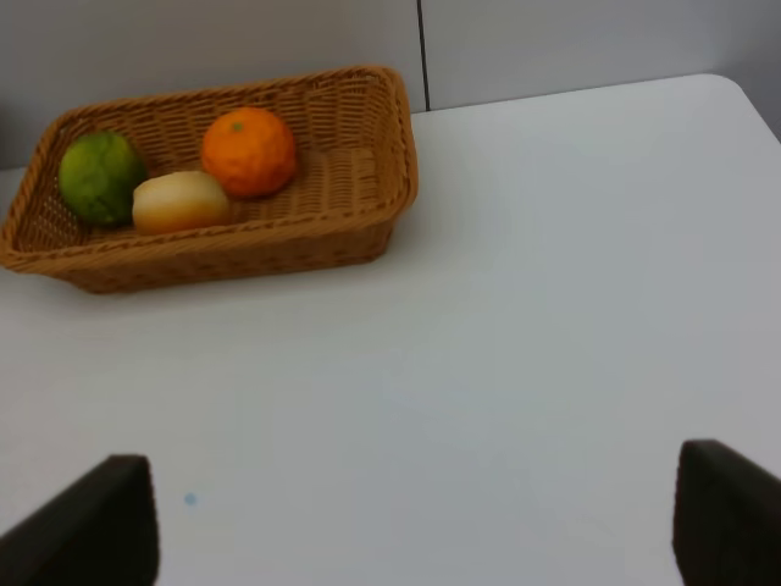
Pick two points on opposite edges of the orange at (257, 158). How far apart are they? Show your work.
Real span ≈ 7.2 cm
Edges: (218, 118), (282, 185)
Span in the image = √((282 − 218)² + (185 − 118)²) = 93 px
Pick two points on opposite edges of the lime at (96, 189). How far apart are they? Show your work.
Real span ≈ 7.3 cm
Edges: (85, 221), (116, 133)
Span in the image = √((116 − 85)² + (221 − 133)²) = 93 px
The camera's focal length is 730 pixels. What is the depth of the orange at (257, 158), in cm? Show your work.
Depth = focal length × real span / span in the image = 730 × 7.2 / 93 = 56.5 cm
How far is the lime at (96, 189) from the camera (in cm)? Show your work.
Depth = focal length × real span / span in the image = 730 × 7.3 / 93 = 57.3 cm
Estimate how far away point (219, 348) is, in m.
0.509
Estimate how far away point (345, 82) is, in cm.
61.4
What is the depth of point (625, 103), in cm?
65.2
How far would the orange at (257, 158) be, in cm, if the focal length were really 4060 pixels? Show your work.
Depth = focal length × real span / span in the image = 4060 × 7.2 / 93 = 314.3 cm
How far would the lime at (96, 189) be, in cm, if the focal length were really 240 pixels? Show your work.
Depth = focal length × real span / span in the image = 240 × 7.3 / 93 = 18.8 cm
